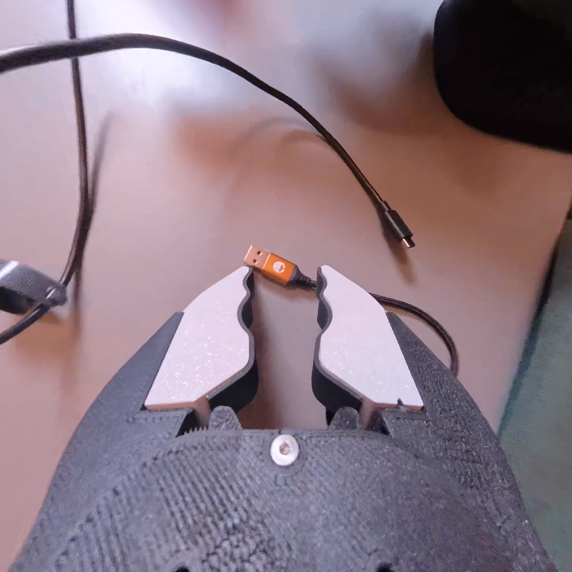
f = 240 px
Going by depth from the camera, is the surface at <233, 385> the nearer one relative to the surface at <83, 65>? Yep
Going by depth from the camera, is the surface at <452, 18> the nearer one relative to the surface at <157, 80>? Nope
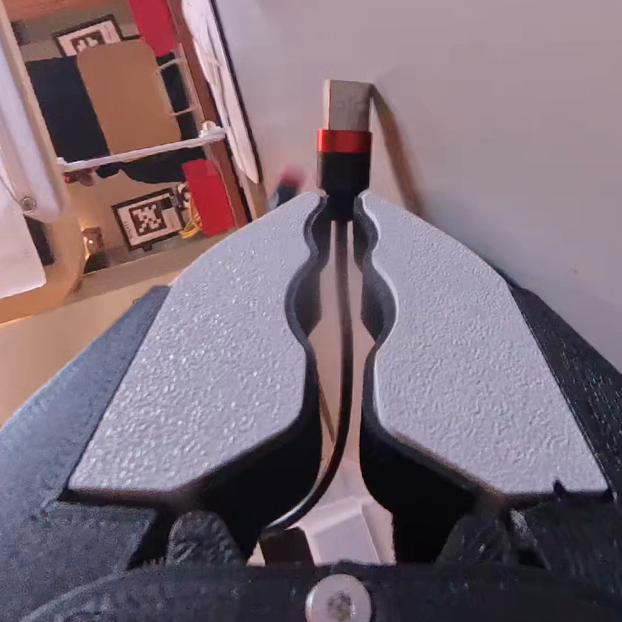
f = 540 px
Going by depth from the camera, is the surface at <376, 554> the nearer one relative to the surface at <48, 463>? Nope
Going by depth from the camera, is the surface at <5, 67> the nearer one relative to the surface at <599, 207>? Nope
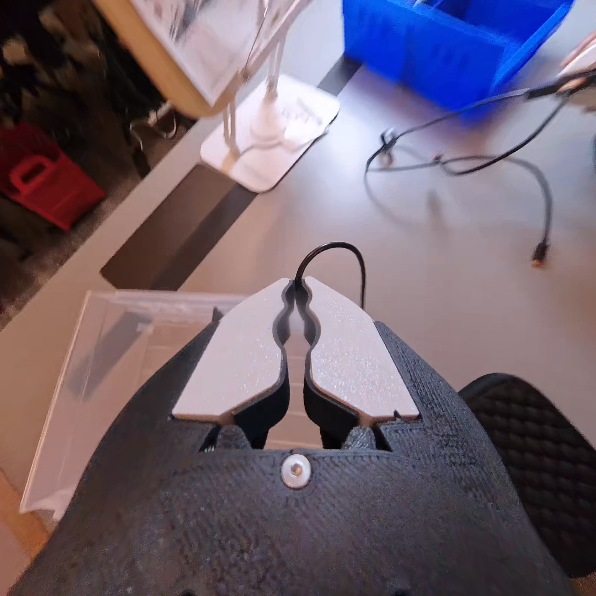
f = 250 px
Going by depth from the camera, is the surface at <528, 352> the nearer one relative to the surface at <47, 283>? Yep
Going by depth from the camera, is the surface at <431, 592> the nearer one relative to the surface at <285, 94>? Yep
